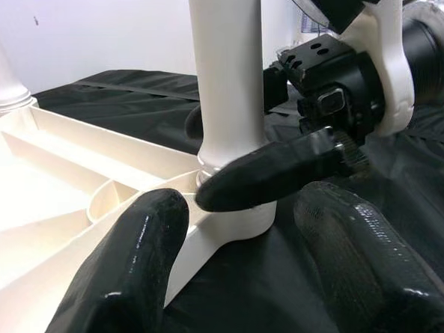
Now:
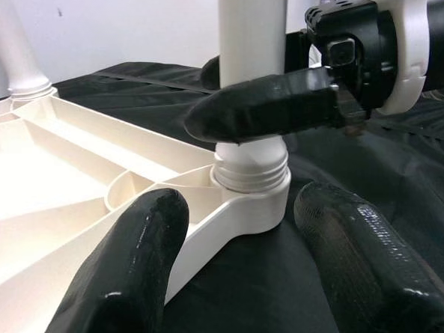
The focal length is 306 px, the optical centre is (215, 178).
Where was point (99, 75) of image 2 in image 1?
[80, 85]
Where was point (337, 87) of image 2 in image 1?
moved
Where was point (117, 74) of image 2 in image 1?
[99, 83]
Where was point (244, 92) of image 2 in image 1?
moved
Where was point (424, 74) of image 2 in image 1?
moved
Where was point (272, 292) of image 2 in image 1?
[258, 295]
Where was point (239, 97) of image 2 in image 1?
moved
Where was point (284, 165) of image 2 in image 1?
moved
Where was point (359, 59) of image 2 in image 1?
moved
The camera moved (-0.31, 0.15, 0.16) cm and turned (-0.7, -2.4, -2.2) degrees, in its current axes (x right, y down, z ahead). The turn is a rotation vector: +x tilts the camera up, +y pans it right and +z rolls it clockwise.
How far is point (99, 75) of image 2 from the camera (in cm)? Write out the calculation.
Match in image 1: (80, 85)
Lens distortion: small
Without the rotation = (80, 85) rotated by (0.7, 2.4, 2.2) degrees = (98, 78)
Shift in y = 78 - 75 = 3 px, too small to triangulate
Depth: about 55.9 cm
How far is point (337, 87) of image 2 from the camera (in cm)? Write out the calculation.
Match in image 1: it moved, so can't triangulate
Depth: about 13.2 cm
